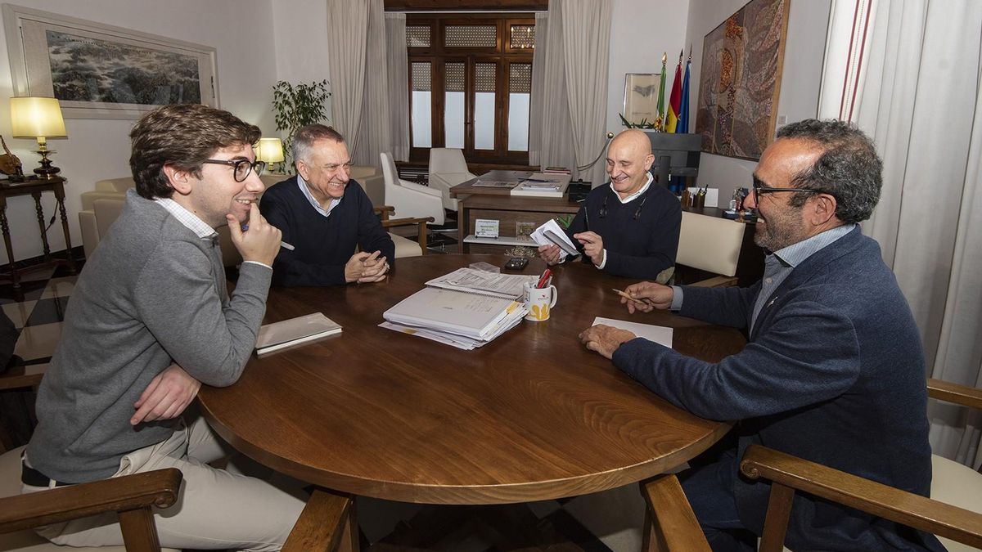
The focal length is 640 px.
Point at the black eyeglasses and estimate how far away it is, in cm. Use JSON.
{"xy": [772, 190], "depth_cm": 116.0}
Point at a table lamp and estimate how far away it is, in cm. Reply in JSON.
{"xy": [38, 126], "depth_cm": 375.3}
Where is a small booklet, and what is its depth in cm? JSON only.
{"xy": [294, 332], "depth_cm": 134.9}
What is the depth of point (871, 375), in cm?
104.9
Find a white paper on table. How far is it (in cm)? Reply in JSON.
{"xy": [640, 330], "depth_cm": 139.6}
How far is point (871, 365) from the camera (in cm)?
104.3
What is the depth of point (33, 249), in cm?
424.9
